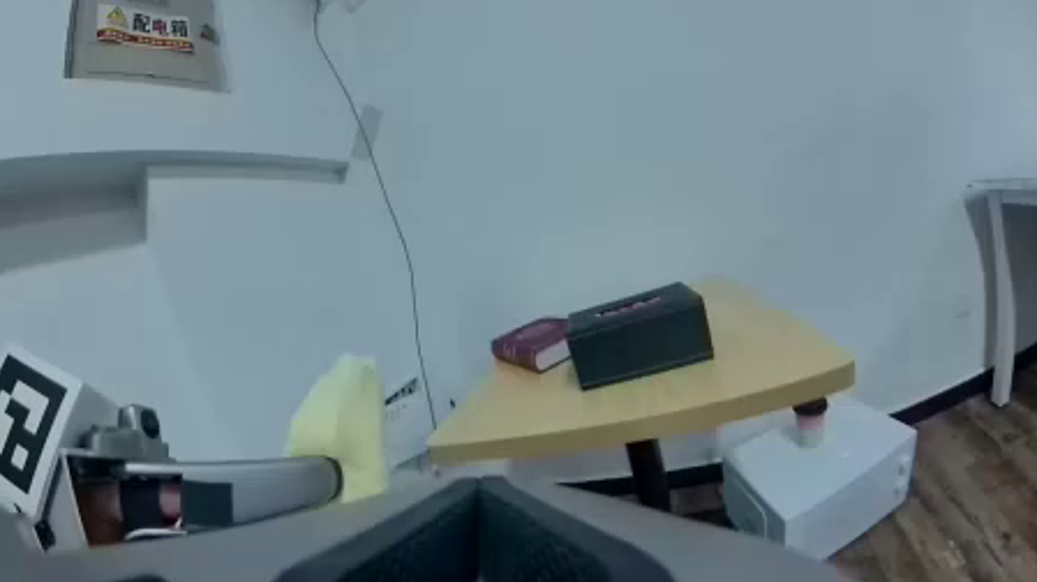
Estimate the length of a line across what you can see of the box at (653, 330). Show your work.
Real size ≈ 19.6 cm
Edges: (569, 353), (705, 317)
Size in pixels = sqrt((705 - 569)^2 + (353 - 317)^2) = 141 px
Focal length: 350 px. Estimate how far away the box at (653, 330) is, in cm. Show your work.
Distance from the camera = focal length * real size / size in pixels = 350 * 19.6 / 141 = 48.7 cm
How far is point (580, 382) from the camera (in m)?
0.498
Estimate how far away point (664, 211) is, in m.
0.871
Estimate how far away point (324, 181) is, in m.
1.079
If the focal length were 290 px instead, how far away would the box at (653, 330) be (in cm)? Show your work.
Distance from the camera = focal length * real size / size in pixels = 290 * 19.6 / 141 = 40.3 cm
